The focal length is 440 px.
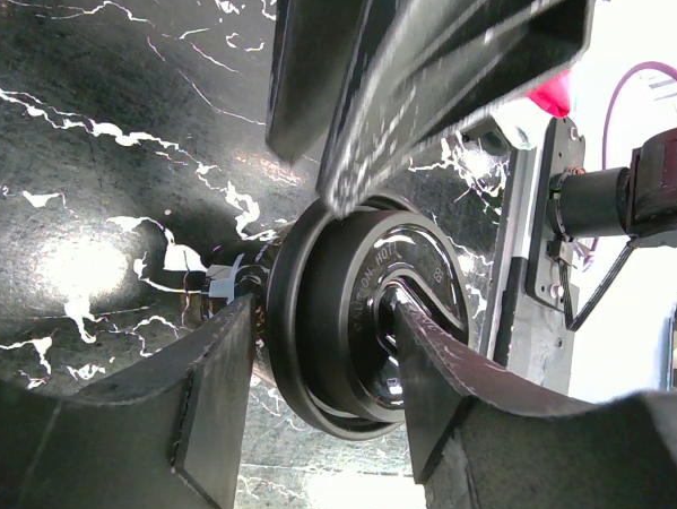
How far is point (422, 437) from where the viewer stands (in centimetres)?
10.6

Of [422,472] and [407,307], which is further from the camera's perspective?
[407,307]

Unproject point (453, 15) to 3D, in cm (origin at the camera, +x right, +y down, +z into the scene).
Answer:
(2.7, -5.6, 10.2)

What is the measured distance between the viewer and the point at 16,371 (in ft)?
0.548

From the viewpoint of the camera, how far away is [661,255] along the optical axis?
0.668m

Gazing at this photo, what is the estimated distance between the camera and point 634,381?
576 mm

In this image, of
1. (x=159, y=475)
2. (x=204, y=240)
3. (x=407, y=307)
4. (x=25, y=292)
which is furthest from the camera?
(x=204, y=240)

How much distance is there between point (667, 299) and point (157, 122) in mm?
772

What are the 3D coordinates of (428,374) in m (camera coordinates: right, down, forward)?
(0.020, 0.027, 0.100)

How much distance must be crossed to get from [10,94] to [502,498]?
0.209 m

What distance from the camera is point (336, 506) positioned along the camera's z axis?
262 mm

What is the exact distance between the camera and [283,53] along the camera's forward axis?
0.118 metres

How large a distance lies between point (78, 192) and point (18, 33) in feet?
0.213

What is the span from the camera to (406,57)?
3.97 inches

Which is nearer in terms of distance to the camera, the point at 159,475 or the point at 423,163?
the point at 159,475

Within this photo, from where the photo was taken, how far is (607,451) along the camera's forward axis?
43 mm

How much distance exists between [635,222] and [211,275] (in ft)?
1.154

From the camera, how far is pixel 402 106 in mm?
112

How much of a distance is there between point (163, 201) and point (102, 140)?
36mm

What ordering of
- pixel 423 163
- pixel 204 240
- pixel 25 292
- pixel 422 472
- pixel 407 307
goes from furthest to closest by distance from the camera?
pixel 423 163 → pixel 204 240 → pixel 25 292 → pixel 407 307 → pixel 422 472

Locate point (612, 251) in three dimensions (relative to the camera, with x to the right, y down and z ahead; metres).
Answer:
(0.338, -0.004, 0.543)

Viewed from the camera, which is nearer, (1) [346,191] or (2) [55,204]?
(1) [346,191]
